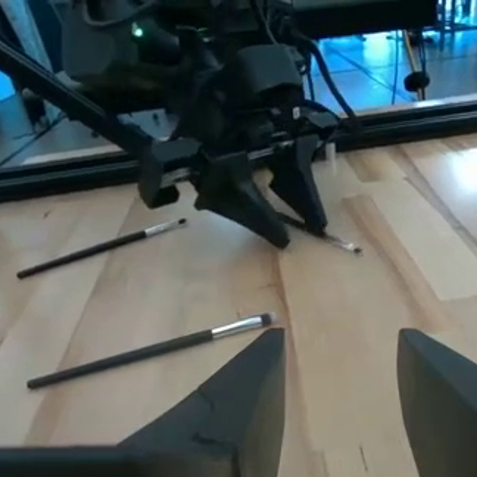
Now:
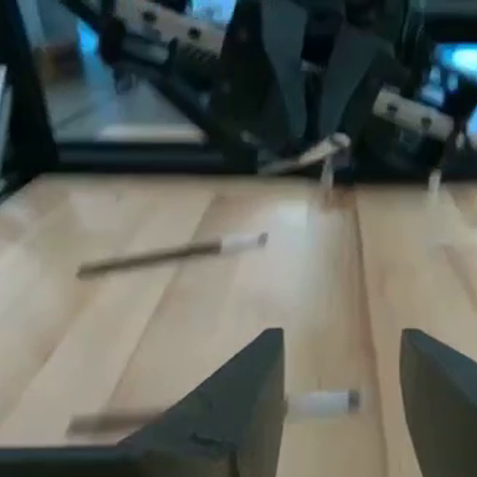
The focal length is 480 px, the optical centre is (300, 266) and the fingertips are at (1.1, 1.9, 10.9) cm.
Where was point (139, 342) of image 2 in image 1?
[81, 316]
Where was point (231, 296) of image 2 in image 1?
[160, 270]
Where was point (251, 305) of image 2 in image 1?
[177, 274]
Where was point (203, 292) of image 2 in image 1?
[134, 270]
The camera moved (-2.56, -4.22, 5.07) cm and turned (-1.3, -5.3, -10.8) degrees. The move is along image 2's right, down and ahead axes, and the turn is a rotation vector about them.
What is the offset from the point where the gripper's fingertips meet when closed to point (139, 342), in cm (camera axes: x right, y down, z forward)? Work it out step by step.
Match in image 1: (81, 316)
Lens distortion: small
With the camera's turn undone = (81, 316) rotated by (1.3, 5.3, 10.8) degrees = (128, 267)
Parallax in y = 267 - 342 = -75 px
Pixels from centre = 267 - 266 = 1 px
Depth = (focal length * move down - pixels from centre * move ahead) / parallax = (480 * (-4.22) - 1 * 5.07) / (-75) = (-2025.6 - 5.07) / (-75) = -2030.67 / (-75) = 27.1 cm
Right of the camera = (x - centre x) * depth / focal length = (139 - 300) * 27.1 / 480 = -9.1 cm
Down from the camera = (y - centre y) * depth / focal length = (342 - 266) * 27.1 / 480 = 4.3 cm
Offset = (right, down, depth) - fingertips = (-9.1, 4.3, 27.1) - (1.1, 1.9, 10.9) = (-10.2, 2.4, 16.2) cm
Would the fingertips close on that exact spot? no
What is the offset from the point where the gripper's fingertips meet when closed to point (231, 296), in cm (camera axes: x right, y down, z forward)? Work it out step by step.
Match in image 1: (160, 270)
Lens distortion: small
With the camera's turn undone = (160, 270) rotated by (1.3, 5.3, 10.8) degrees = (209, 238)
Parallax in y = 238 - 296 = -58 px
Pixels from centre = 238 - 266 = -28 px
Depth = (focal length * move down - pixels from centre * move ahead) / parallax = (480 * (-4.22) - (-28) * 5.07) / (-58) = (-2025.6 - (-141.96)) / (-58) = -1883.64 / (-58) = 32.5 cm
Right of the camera = (x - centre x) * depth / focal length = (231 - 300) * 32.5 / 480 = -4.7 cm
Down from the camera = (y - centre y) * depth / focal length = (296 - 266) * 32.5 / 480 = 2.0 cm
Offset = (right, down, depth) - fingertips = (-4.7, 2.0, 32.5) - (1.1, 1.9, 10.9) = (-5.8, 0.1, 21.6) cm
Would the fingertips close on that exact spot? no
